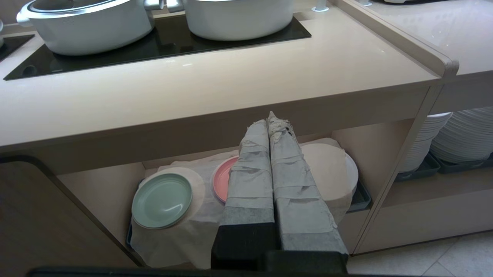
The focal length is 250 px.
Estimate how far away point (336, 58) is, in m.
0.55
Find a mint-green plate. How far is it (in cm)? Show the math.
Pixel: (163, 196)
Endpoints: (145, 227), (179, 174)
Span in the image = √((179 - 145)² + (227 - 174)²) = 63 px
True span ≈ 19.3 cm
Depth = focal length · true span / span in the image = 250 · 19.3 / 63 = 76.6 cm
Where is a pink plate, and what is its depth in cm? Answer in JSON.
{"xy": [221, 174], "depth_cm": 84.0}
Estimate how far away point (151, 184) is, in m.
0.83
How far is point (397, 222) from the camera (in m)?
0.90
